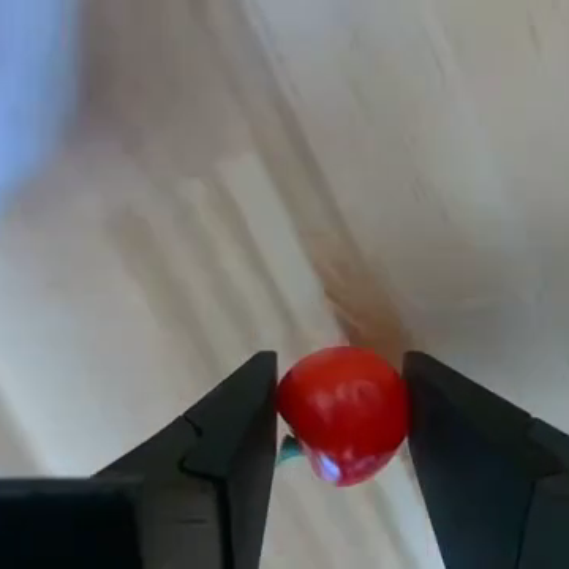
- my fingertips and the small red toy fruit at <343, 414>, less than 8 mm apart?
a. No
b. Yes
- a.
